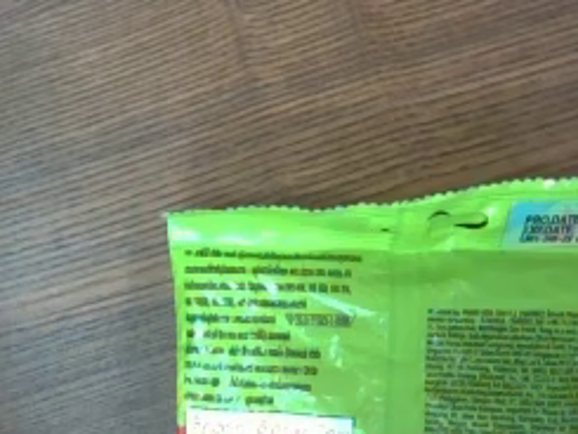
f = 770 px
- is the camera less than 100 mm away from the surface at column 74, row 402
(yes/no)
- no
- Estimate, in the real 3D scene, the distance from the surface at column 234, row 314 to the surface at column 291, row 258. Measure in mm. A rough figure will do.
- Going straight from the surface at column 234, row 314 to the surface at column 291, row 258 covers 23 mm.
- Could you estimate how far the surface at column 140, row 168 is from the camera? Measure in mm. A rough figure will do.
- In camera coordinates, the surface at column 140, row 168 has a depth of 249 mm.
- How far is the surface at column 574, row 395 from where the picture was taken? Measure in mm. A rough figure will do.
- The surface at column 574, row 395 lies at roughly 226 mm from the camera.
